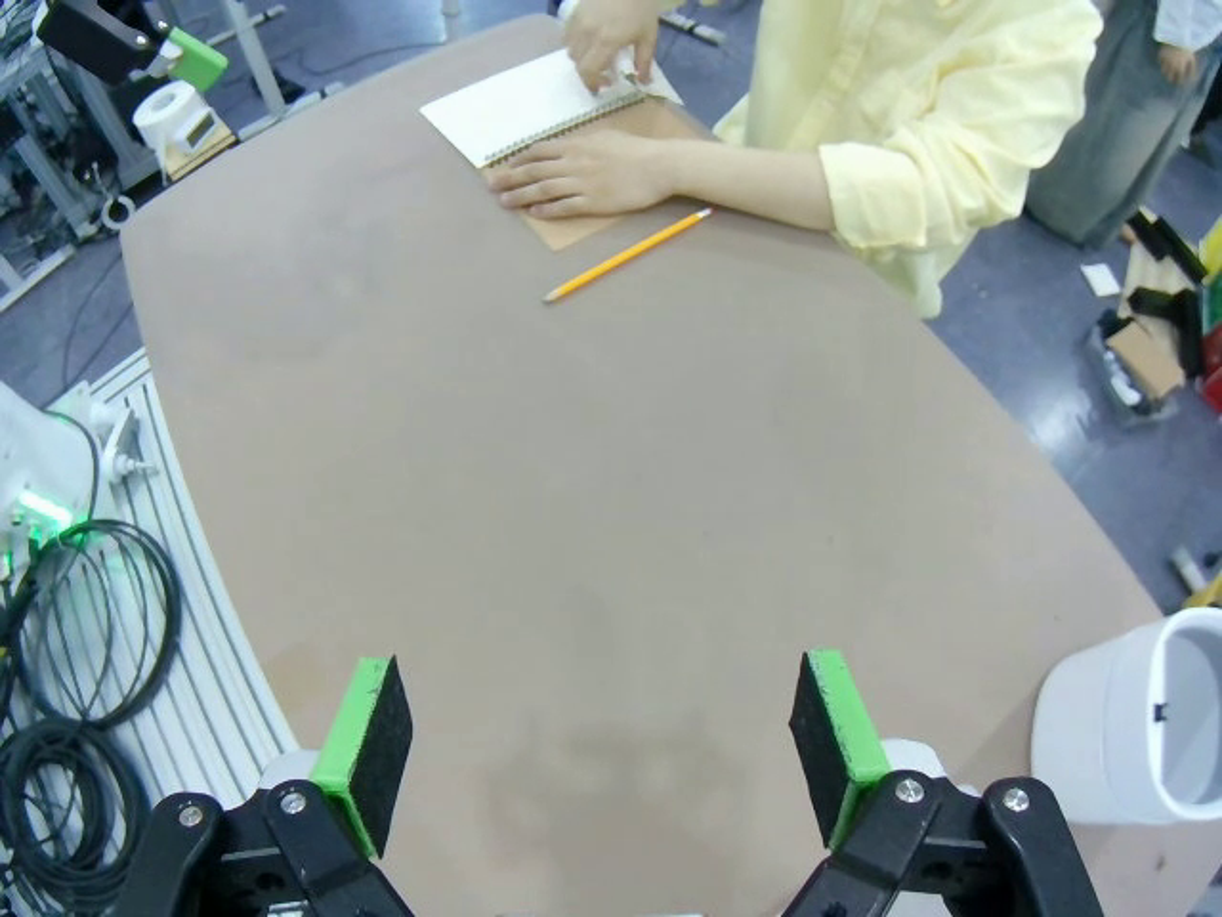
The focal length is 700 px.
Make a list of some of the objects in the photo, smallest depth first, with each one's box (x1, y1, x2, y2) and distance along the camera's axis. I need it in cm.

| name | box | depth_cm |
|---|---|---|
| white cylindrical container | [1031, 609, 1222, 823] | 30.6 |
| spiral notebook | [420, 50, 703, 250] | 66.4 |
| cardboard box | [1107, 321, 1186, 401] | 145.9 |

